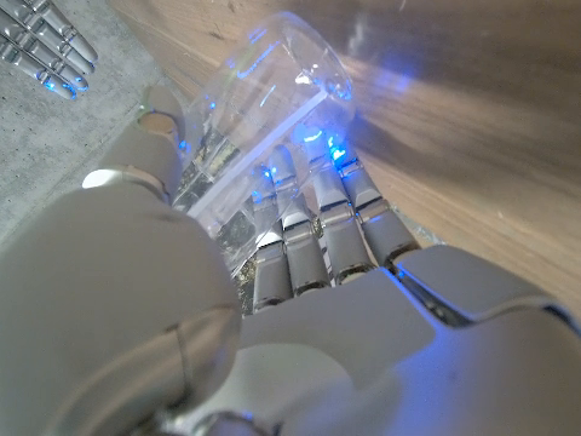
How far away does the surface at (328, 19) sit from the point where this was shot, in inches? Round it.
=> Depth: 5 in.
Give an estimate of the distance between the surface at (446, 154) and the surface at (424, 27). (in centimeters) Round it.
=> Roughly 6 cm in a straight line.
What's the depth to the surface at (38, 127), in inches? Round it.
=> Its depth is about 27 in.
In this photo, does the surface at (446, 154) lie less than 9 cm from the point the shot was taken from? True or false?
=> false
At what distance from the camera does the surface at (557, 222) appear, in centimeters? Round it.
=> About 11 cm from the camera.
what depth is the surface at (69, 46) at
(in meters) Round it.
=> 0.30 m or so.
